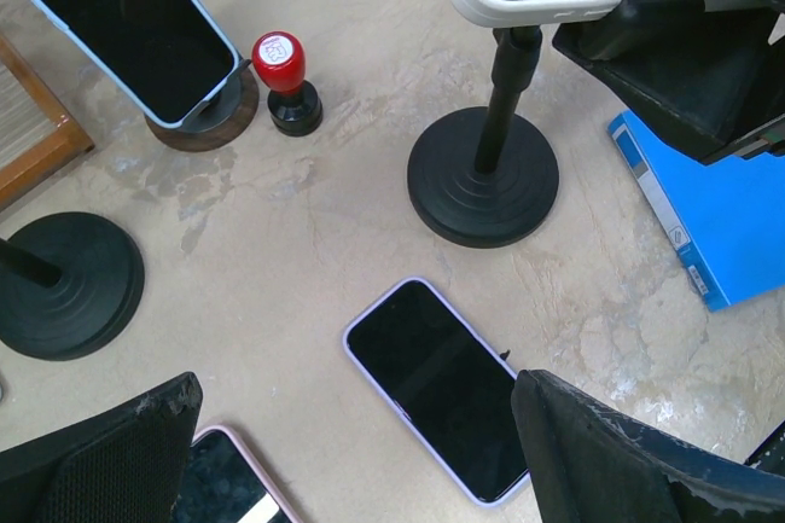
Toward the black clamp stand at x=481, y=186, the pink-cased phone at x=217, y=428 must move in the image in this vertical direction: up.
The pink-cased phone sits, compared with the black clamp stand at x=481, y=186, to the left in the photo.
